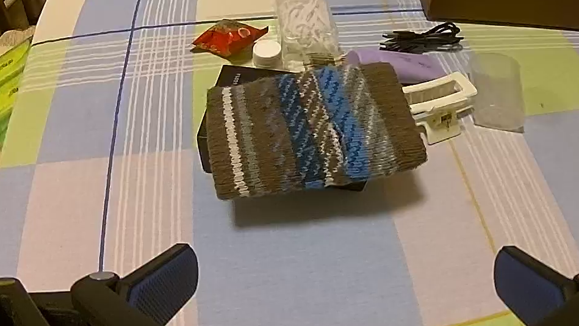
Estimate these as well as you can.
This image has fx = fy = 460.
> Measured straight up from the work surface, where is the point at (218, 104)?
61 mm
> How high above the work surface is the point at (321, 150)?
62 mm
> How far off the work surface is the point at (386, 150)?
63 mm
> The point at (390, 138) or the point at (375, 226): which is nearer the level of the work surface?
The point at (375, 226)
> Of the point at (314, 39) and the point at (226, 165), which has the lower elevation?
The point at (314, 39)
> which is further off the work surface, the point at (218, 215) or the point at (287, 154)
The point at (287, 154)
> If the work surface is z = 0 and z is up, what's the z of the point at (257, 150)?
59 mm
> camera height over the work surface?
298 mm
